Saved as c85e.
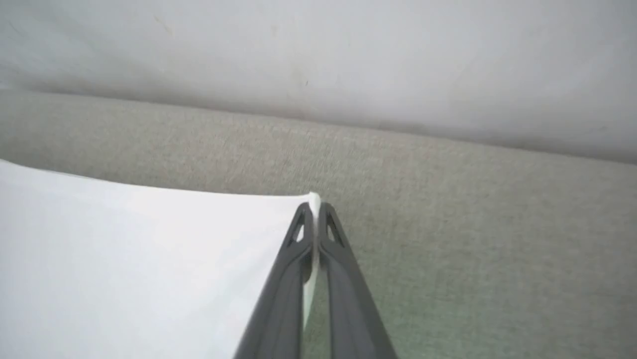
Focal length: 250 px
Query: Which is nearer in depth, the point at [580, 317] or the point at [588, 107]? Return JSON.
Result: {"answer": "point at [580, 317]"}
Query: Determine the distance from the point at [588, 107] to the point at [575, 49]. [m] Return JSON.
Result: {"answer_m": 0.083}
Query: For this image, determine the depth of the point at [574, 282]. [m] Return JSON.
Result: {"answer_m": 0.118}
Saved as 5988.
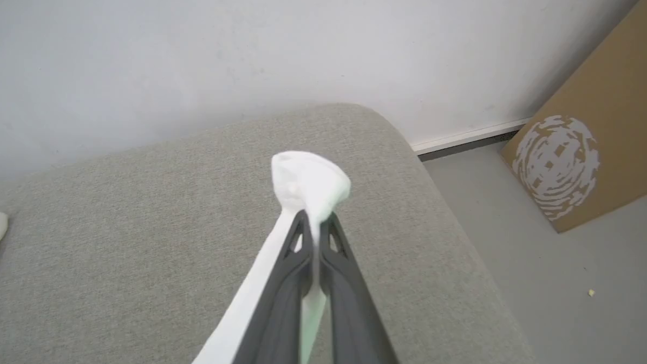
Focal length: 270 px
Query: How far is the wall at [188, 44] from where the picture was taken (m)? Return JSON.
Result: {"answer_m": 0.310}
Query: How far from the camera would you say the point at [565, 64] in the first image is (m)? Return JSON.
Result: {"answer_m": 0.165}
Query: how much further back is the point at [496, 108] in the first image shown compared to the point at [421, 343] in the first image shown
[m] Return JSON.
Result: {"answer_m": 0.110}
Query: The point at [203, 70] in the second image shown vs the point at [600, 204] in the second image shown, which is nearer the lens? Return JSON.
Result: {"answer": "point at [203, 70] in the second image shown"}
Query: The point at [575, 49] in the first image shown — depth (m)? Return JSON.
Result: {"answer_m": 0.152}
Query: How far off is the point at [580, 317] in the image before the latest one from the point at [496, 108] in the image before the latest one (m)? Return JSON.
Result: {"answer_m": 0.178}
